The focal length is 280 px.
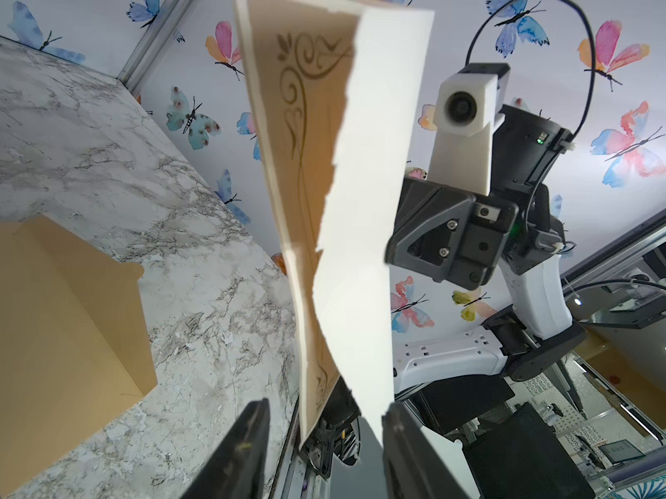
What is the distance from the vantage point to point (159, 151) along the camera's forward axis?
60.2 cm

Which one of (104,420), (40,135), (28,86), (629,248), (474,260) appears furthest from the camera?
(629,248)

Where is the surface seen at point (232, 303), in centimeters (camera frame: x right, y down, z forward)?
(-17.9, 9.2, 49.3)

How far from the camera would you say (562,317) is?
1.205 feet

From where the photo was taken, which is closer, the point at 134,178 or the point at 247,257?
the point at 134,178

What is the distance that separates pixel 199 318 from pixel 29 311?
0.187 m

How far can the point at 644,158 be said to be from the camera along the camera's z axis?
0.609 m

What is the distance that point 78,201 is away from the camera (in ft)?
1.201

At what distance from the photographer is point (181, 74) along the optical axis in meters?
0.679

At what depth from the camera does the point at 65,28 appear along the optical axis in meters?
0.496

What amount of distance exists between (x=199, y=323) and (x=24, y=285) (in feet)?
0.630

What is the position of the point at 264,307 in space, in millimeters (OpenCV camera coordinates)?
(-139, 112, 565)

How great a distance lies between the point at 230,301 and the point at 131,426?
0.785 ft

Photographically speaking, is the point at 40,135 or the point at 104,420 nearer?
the point at 104,420

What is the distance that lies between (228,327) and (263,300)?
132 mm

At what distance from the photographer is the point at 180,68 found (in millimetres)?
675

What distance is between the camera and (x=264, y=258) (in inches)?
27.47
